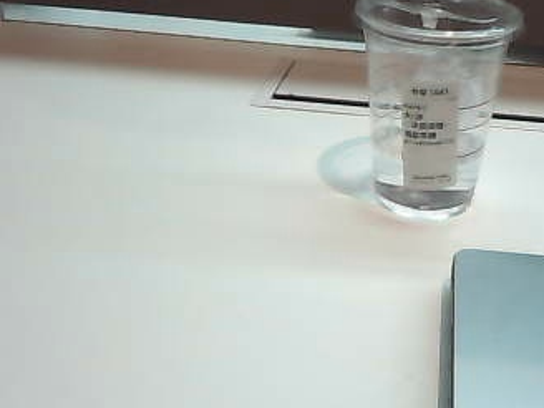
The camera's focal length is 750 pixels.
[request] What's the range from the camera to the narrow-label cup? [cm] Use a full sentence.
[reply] The narrow-label cup sits 40.5 centimeters from the camera.
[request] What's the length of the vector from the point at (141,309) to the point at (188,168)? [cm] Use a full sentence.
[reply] The real-world distance between the point at (141,309) and the point at (188,168) is approximately 15.2 centimeters.
